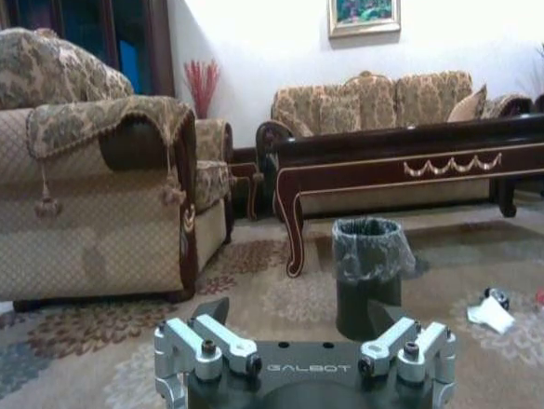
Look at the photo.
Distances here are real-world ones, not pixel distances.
Measure pixel <132, 153> to pixel <224, 113>, straight line.

2.34 m

Camera-to-pixel <224, 113> range?

3.40 m

How far is pixel <114, 407> located from pixel <379, 224>?

0.90 m

How distant is pixel <300, 77> from pixel <507, 197>?

2.12 m

Where along the depth axis is pixel <379, 224>, counting from the camera?

1.05 m

Where along the depth axis is pixel <114, 407>, counting from the camera?

0.79 m

How far is pixel <300, 77> from me, looking through this camera?

3.33 m

How far back from the lens is pixel <507, 197>?

2.02 m

